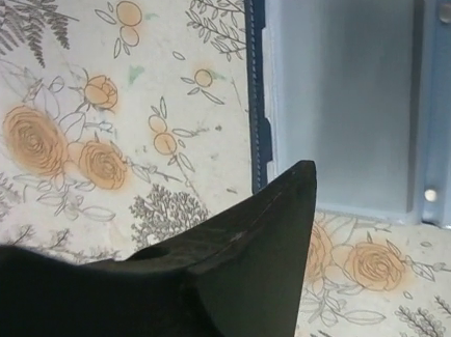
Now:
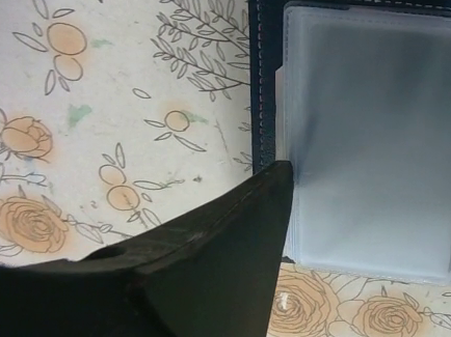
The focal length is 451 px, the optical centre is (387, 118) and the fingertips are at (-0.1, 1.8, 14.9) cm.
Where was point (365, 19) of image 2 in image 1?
out of view
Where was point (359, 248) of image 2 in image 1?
[339, 188]
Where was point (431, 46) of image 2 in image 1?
[378, 4]
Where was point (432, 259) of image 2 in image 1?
[393, 199]
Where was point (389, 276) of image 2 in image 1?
[365, 218]
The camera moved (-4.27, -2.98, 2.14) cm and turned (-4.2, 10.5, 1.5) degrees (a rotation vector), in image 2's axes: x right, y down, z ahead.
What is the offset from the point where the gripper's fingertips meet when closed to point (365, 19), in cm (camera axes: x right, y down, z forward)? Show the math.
Match in image 1: out of view, so can't triangulate
Depth ≈ 13.0 cm
Right of the camera = (x − centre x) × depth / focal length = (365 − 387) × 13.0 / 451 = -0.6 cm
Down from the camera = (y − centre y) × depth / focal length = (19 − 118) × 13.0 / 451 = -2.9 cm
Offset = (right, down, depth) − fingertips = (-0.6, -2.9, 13.0) − (-0.1, 1.8, 14.9) = (-0.5, -4.7, -1.9) cm
Between the fingers? no
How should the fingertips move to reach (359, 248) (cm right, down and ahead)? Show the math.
Match in image 1: (339, 188)
Lens distortion: small
With the camera's turn undone = (339, 188) rotated by (4.2, -10.5, -1.5) degrees = (255, 159)
Shift in x = 255 − 359 = -104 px
Pixels from centre = 255 − 387 = -132 px
Depth = (focal length × move right − pixels from centre × move ahead) / shift = (451 × (-4.27) − (-132) × 2.14) / (-104) = (-1925.77 − (-282.48)) / (-104) = -1643.29 / (-104) = 15.8 cm
Right of the camera = (x − centre x) × depth / focal length = (359 − 387) × 15.8 / 451 = -1.0 cm
Down from the camera = (y − centre y) × depth / focal length = (248 − 118) × 15.8 / 451 = 4.6 cm
Offset = (right, down, depth) − fingertips = (-1.0, 4.6, 15.8) − (-0.1, 1.8, 14.9) = (-0.9, 2.8, 0.9) cm
Between the fingers? no
